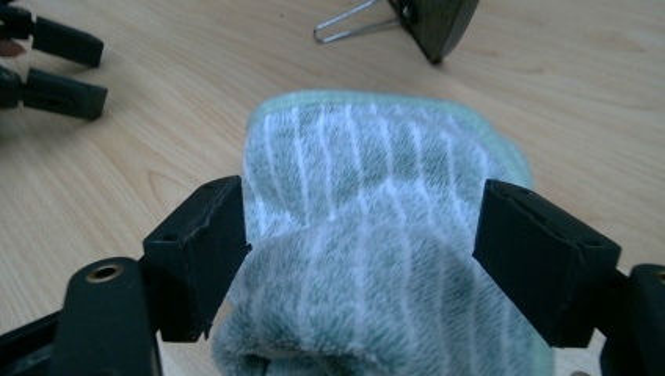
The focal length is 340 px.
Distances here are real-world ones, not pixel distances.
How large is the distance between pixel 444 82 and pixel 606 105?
0.097m

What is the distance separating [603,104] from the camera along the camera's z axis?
207 millimetres

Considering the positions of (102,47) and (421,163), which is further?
(102,47)

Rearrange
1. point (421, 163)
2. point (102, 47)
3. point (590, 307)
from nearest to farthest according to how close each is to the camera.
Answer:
point (590, 307) < point (421, 163) < point (102, 47)

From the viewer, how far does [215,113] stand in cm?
22.3

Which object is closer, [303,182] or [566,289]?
[566,289]

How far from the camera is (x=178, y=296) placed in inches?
2.62

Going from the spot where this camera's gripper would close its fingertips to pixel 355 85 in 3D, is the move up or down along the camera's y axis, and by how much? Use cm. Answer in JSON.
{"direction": "up", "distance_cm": 7.6}

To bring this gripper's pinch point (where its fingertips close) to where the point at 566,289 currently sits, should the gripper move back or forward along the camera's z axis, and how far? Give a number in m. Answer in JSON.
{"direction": "back", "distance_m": 0.049}

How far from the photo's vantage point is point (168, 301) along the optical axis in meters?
0.067

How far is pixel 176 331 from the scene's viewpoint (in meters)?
0.068

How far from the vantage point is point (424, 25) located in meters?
0.238

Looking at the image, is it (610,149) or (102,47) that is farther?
(102,47)

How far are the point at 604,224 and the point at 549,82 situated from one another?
0.108 meters

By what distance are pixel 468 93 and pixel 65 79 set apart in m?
0.250

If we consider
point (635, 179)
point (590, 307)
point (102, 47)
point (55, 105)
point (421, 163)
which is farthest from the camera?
point (102, 47)

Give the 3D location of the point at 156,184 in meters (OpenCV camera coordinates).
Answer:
(-0.099, -0.002, 0.191)

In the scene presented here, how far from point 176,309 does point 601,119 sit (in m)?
0.241

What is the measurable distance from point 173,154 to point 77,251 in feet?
0.231

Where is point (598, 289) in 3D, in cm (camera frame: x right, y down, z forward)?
(4.9, 1.9, 6.3)

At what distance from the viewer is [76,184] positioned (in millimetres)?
195

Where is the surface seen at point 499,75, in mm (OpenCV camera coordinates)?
(113, -75, 229)

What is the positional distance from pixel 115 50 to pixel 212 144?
151mm

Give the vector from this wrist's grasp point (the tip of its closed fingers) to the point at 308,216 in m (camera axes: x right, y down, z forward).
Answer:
(-0.019, 0.007, 0.040)

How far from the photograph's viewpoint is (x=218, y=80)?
0.244 metres

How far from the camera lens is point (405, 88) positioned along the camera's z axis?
226 millimetres

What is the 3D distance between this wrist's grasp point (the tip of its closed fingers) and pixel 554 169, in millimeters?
130
